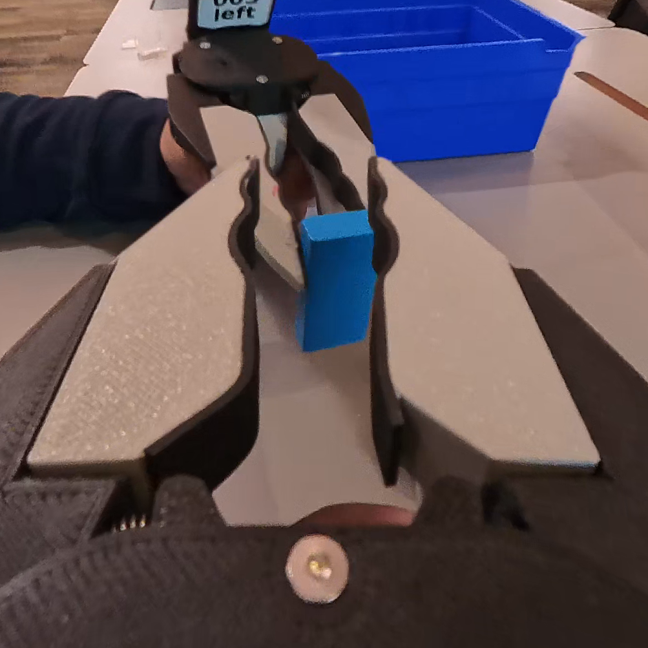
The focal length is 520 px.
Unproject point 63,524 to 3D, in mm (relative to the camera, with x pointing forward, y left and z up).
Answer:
(62, 29, -21)

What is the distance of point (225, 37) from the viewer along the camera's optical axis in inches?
10.11

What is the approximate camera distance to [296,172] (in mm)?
272

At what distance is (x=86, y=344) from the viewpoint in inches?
3.15

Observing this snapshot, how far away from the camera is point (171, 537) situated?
0.189 ft

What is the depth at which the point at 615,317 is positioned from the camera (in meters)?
0.308

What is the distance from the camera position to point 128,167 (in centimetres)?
32.9

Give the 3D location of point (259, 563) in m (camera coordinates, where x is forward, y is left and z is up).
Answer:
(0.056, 0.006, -0.022)

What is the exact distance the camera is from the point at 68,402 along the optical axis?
7.3 centimetres

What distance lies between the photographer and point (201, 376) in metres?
0.076

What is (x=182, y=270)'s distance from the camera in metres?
0.092
